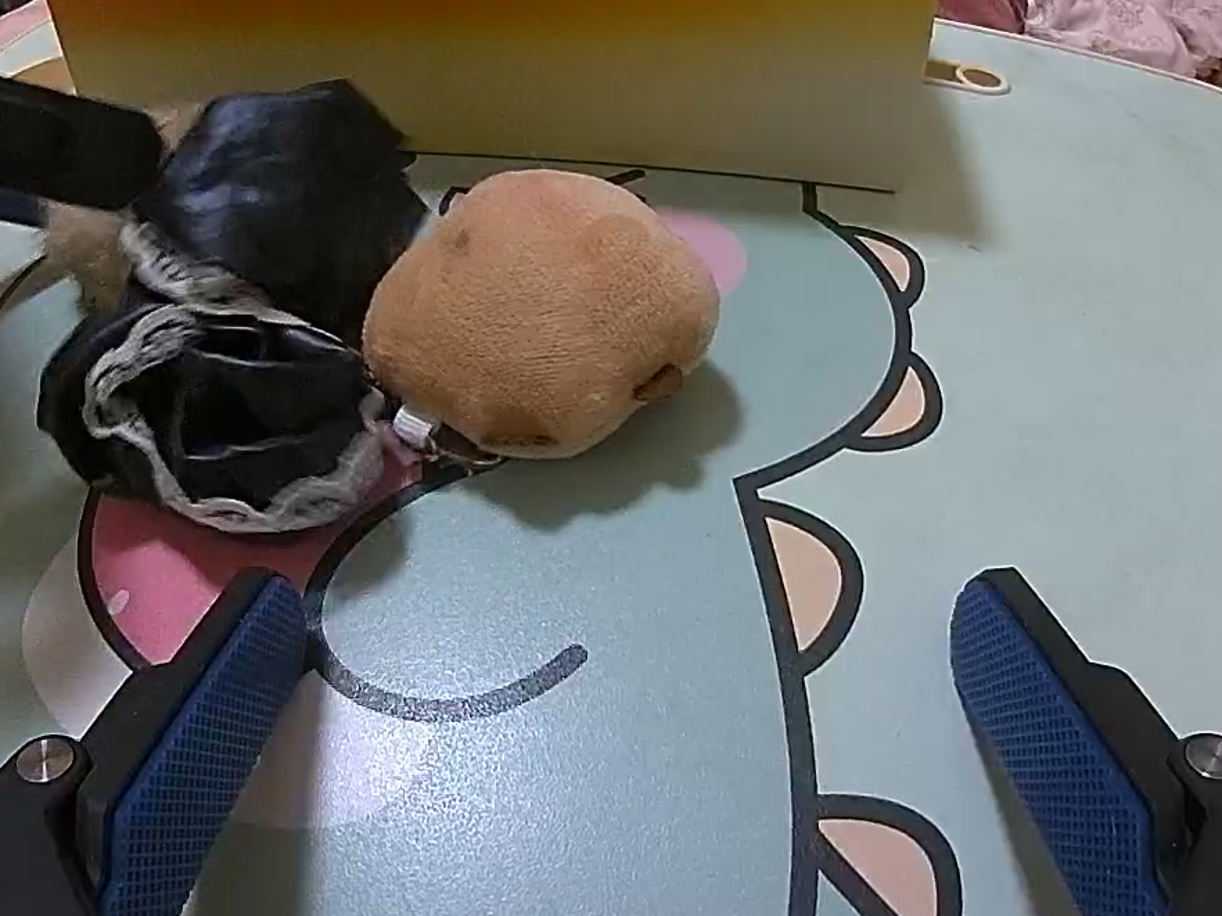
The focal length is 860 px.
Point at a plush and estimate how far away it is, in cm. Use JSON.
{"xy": [545, 319], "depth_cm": 12.6}
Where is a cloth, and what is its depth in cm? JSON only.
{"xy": [241, 304], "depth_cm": 12.3}
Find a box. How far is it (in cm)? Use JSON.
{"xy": [488, 27], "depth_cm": 17.8}
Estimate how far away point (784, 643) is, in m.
0.117
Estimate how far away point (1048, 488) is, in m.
0.136
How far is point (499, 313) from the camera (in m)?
0.126
